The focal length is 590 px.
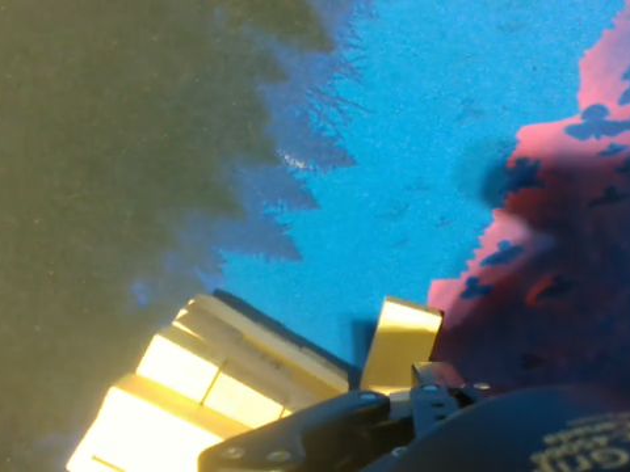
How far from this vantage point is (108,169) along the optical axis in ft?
0.892

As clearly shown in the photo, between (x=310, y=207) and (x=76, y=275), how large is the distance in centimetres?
11.3

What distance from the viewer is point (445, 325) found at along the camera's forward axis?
0.263m

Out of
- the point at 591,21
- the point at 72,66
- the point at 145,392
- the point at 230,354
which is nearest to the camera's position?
the point at 145,392

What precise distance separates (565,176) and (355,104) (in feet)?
0.312

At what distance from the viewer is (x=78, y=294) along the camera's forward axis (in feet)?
0.917

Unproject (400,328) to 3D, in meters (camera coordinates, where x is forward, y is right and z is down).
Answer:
(0.260, 0.038, 0.041)

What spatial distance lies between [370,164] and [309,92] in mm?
41

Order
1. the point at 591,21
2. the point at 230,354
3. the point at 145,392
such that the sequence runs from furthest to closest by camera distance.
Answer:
the point at 591,21 > the point at 230,354 > the point at 145,392

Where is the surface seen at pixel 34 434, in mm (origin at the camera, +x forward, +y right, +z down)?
(289, -134, 95)

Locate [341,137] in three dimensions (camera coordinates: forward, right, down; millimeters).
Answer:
(259, 12, -43)

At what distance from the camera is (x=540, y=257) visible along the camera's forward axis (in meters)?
0.255

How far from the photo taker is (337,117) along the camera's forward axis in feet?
0.848

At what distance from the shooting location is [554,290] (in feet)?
0.839

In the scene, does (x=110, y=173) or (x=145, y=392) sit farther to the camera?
(x=110, y=173)

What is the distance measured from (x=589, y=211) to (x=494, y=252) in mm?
43

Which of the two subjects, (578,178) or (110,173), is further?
(110,173)

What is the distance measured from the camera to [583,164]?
249 mm

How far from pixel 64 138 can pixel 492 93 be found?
0.190 m

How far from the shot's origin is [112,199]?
0.273m

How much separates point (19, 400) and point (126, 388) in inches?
4.94

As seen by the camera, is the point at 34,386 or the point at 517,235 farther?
the point at 34,386

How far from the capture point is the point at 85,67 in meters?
0.268
